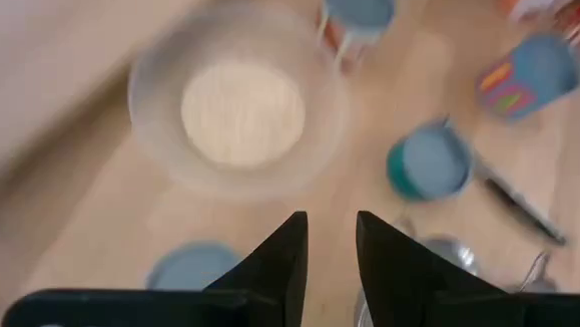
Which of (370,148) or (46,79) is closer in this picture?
(46,79)

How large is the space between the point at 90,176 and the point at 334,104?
0.196m

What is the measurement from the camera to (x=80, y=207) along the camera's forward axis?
237 mm

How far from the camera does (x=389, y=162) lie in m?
0.277

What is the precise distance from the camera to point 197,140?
10.13 inches

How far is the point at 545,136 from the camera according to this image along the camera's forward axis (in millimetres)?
311

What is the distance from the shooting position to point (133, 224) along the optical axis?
0.786ft

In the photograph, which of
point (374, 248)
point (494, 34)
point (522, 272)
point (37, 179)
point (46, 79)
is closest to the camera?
point (374, 248)

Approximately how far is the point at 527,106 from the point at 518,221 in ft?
0.346

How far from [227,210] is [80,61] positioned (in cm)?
14.1

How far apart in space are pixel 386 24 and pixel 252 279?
0.796 ft

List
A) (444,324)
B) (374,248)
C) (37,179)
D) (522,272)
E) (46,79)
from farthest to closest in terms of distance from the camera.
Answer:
1. (522,272)
2. (37,179)
3. (46,79)
4. (374,248)
5. (444,324)

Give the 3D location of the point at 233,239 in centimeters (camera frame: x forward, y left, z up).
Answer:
(24.7, 4.2, -5.8)

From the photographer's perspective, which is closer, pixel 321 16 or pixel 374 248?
pixel 374 248

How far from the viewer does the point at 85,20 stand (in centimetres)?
22.3

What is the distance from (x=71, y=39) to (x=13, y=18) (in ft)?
0.121

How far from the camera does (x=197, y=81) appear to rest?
0.259 metres

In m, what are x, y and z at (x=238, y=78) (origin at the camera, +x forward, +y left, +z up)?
(0.264, 0.041, 0.068)

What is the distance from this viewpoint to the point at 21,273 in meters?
0.223

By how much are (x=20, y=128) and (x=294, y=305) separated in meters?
0.221

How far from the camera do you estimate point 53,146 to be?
0.797 feet

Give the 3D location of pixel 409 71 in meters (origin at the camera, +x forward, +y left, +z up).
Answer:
(0.303, -0.113, 0.087)

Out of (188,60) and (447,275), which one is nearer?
(447,275)
